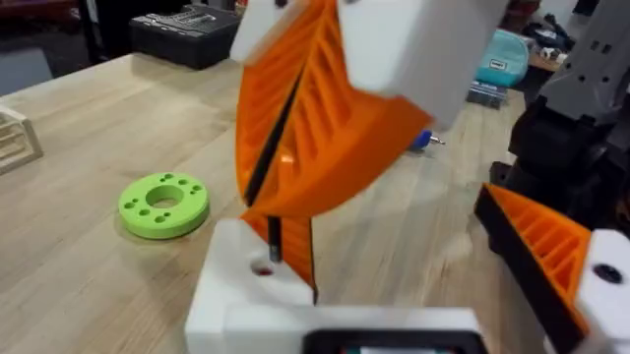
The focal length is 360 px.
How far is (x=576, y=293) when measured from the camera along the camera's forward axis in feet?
0.34

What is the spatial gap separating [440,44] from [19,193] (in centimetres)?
45.0

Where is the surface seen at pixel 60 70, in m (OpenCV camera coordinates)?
(-1.732, -0.760, 2.464)

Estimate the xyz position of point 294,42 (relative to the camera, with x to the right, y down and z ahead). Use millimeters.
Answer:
(-7, -55, 142)

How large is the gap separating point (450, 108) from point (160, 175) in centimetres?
36.1

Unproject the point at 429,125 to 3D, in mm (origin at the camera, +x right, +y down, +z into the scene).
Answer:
(36, -17, 111)

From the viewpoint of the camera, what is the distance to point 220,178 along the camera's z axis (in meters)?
0.45

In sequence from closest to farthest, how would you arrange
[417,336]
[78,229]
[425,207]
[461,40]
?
[417,336]
[461,40]
[78,229]
[425,207]

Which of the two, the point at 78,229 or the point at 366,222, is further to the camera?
the point at 366,222

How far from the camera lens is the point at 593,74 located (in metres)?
0.33

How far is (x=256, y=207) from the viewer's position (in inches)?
4.33

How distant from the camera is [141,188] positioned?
38.3 centimetres

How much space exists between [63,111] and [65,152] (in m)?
0.11

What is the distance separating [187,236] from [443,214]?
0.992 feet

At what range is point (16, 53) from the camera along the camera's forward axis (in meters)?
1.25

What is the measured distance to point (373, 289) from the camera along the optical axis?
0.34 metres

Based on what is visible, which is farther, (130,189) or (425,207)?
(425,207)

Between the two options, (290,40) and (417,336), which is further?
(290,40)

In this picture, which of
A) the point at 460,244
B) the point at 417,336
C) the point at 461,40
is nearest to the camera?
the point at 417,336

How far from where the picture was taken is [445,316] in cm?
7.8

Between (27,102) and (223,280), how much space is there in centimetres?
59.7

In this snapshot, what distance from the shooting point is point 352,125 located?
0.10 metres

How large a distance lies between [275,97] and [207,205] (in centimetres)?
26.1
